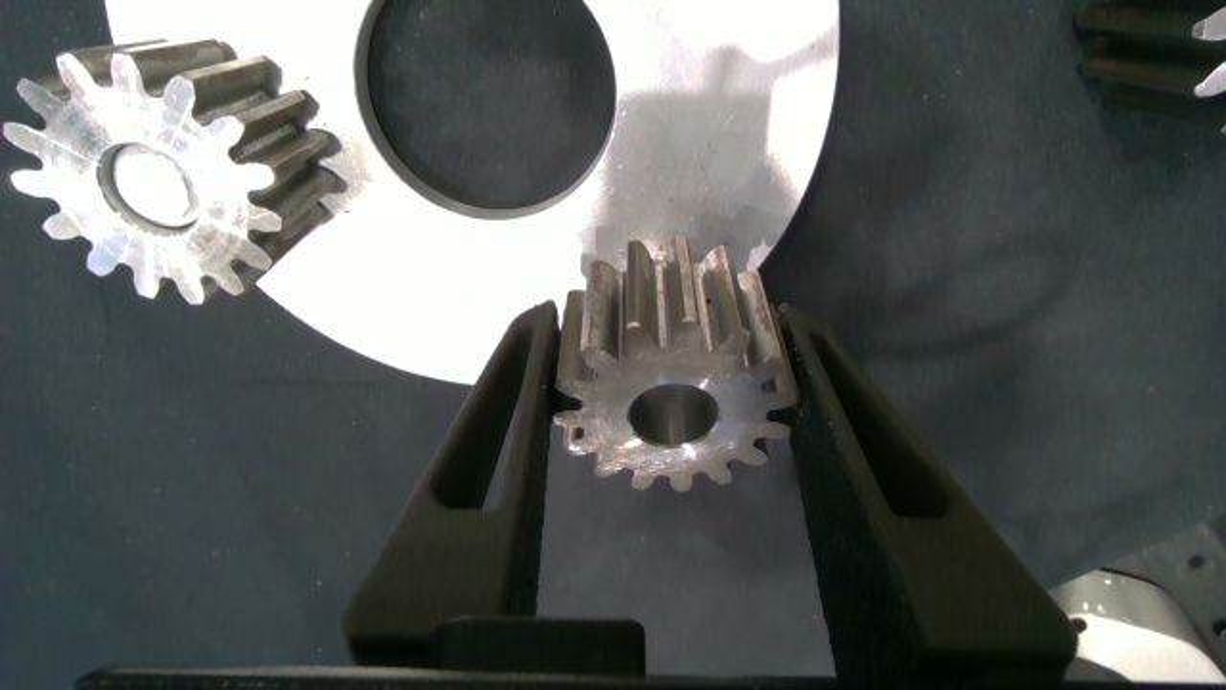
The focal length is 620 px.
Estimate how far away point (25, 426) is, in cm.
16.7
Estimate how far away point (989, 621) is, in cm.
6.4
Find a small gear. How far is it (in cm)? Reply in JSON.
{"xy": [177, 146], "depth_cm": 10.0}
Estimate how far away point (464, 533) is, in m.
0.072
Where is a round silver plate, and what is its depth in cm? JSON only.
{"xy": [410, 278], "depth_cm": 14.4}
